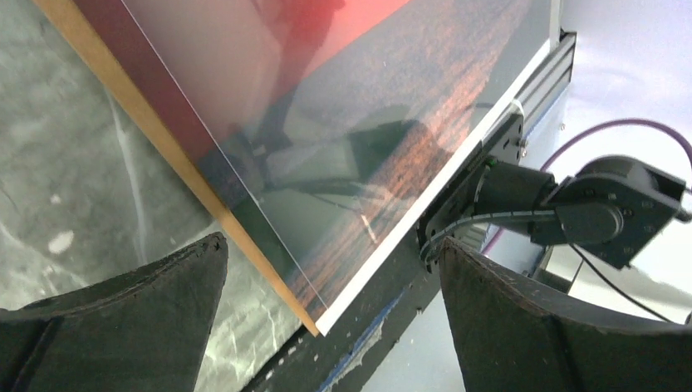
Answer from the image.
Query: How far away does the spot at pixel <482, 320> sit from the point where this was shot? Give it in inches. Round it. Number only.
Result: 4
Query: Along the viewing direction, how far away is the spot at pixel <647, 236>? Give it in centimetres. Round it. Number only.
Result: 25
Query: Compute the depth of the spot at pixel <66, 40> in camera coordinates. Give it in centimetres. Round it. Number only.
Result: 11
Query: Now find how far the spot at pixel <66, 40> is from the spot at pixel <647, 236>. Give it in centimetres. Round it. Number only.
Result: 34
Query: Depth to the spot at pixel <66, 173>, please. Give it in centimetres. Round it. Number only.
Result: 12
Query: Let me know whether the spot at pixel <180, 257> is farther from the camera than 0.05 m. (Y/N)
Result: Y
